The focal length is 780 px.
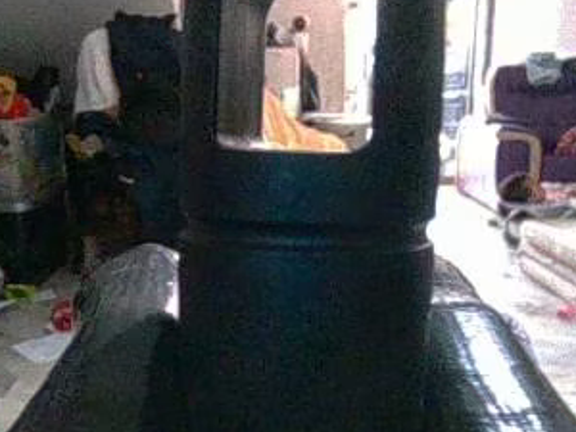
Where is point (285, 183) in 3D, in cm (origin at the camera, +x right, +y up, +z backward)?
(0.0, 0.3, -6.5)

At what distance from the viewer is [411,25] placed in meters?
0.06

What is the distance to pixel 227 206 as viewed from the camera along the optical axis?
0.07 meters

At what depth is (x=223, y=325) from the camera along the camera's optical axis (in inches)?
2.56

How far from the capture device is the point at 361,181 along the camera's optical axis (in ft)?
0.21

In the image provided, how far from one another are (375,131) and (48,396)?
3.9 centimetres

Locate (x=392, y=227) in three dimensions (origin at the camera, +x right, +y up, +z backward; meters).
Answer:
(0.009, -0.001, -0.066)

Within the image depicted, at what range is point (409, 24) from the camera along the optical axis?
63 mm

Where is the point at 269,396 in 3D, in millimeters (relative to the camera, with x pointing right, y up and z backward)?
(-2, -15, -64)

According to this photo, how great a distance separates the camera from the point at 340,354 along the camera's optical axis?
0.210 feet

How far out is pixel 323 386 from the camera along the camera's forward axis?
6.4 cm

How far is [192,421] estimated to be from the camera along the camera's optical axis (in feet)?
0.22

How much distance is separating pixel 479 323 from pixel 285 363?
0.080ft

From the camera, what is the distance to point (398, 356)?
6.7cm

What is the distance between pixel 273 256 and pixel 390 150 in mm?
13
